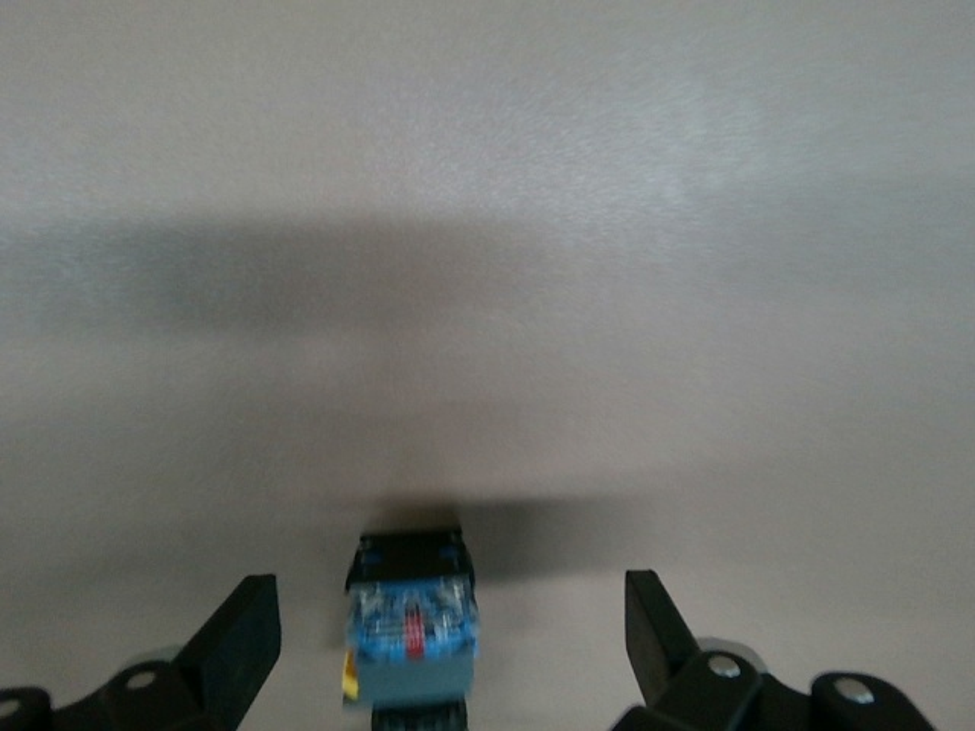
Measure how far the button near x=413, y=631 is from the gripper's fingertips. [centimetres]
Distance from the claw tips to the button near x=413, y=631 is estimated at 1.9 centimetres.
